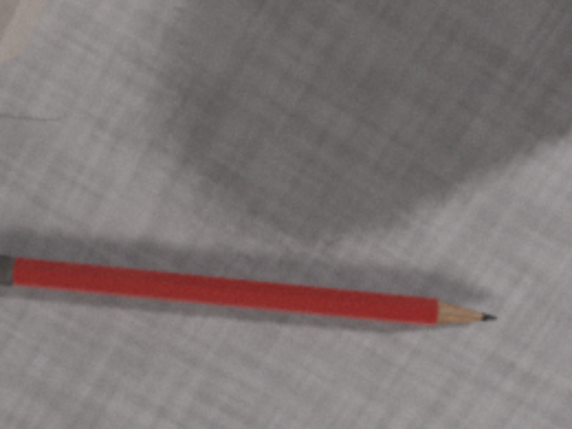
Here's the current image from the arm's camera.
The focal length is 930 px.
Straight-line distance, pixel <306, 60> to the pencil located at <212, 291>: 67 mm.
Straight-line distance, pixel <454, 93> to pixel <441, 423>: 97 mm.
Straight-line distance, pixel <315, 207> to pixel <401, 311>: 37 mm.
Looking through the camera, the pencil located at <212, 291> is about 255 mm away.
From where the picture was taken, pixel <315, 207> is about 259 mm away.
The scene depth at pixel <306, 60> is 248 mm.
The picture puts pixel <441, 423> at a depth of 278 mm.
